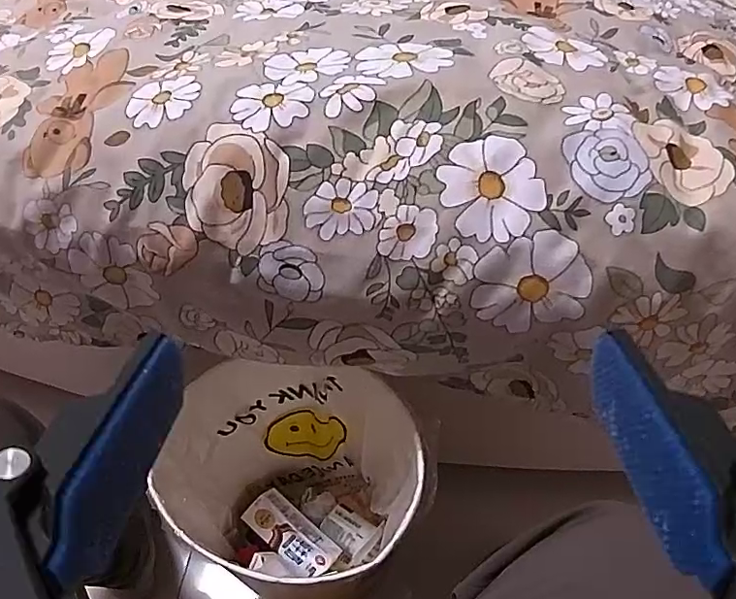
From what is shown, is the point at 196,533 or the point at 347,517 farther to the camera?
the point at 347,517

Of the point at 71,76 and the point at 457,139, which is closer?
the point at 457,139

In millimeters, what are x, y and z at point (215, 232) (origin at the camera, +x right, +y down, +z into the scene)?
(-112, -47, 425)

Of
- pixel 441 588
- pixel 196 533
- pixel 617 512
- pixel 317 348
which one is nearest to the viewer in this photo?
pixel 617 512

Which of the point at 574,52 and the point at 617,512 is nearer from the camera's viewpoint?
the point at 617,512

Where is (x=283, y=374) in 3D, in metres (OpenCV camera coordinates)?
(-0.090, 0.082, 0.636)

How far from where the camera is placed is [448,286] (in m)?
0.41

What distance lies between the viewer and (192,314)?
48.4 cm

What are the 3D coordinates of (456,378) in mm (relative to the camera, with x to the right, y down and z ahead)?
(79, 72, 533)

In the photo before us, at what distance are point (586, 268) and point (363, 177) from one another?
16.6 cm

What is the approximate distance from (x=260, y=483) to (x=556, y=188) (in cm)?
54.6

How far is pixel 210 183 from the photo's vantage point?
41.5 centimetres

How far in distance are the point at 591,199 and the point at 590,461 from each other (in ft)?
1.61

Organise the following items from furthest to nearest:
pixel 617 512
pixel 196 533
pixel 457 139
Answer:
pixel 196 533 > pixel 457 139 > pixel 617 512

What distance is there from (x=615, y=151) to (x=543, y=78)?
0.10 meters

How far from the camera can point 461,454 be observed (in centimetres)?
76.7

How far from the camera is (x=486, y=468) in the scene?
816mm

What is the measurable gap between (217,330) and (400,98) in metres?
0.25

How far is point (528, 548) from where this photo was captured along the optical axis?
382 mm

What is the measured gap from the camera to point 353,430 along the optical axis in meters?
0.67

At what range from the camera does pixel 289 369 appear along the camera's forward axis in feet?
2.07

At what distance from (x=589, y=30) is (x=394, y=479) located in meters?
0.51

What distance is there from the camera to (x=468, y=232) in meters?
0.39
